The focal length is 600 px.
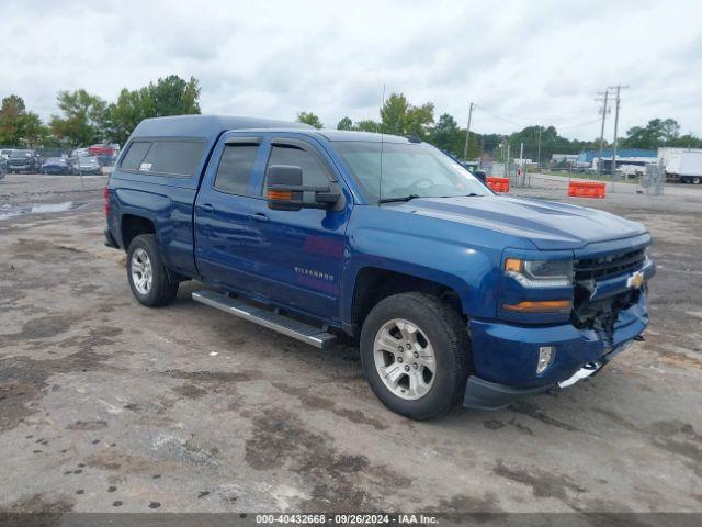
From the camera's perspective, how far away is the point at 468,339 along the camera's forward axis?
379 centimetres

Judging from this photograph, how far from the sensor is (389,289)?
4332mm

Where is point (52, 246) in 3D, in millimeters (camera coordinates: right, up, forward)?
(-5226, 297, 10531)

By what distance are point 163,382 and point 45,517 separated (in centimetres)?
171

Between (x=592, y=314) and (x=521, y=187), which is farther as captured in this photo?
(x=521, y=187)

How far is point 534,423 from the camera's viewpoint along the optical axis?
409 cm

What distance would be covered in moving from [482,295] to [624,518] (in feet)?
4.42

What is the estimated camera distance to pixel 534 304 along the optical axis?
348 cm

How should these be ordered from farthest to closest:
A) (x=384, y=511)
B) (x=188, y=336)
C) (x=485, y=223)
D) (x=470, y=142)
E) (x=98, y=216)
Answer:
(x=470, y=142) → (x=98, y=216) → (x=188, y=336) → (x=485, y=223) → (x=384, y=511)

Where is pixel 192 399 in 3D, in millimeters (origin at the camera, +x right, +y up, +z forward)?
(-1138, -973, 4324)

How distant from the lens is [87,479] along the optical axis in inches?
128

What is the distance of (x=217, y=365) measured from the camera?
16.5 ft

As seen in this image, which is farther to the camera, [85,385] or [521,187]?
[521,187]

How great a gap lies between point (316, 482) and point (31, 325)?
408 centimetres

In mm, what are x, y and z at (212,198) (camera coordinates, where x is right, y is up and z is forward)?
(-1255, 590, 5449)

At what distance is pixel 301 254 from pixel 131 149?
11.4 ft

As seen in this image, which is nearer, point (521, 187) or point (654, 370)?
point (654, 370)

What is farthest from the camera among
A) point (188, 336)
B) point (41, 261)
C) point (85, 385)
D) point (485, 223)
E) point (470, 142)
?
point (470, 142)

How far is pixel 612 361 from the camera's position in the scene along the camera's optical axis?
5234mm

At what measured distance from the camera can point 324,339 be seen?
4449mm

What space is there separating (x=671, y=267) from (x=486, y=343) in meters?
7.33

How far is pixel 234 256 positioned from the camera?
5234mm

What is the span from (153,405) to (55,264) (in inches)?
229
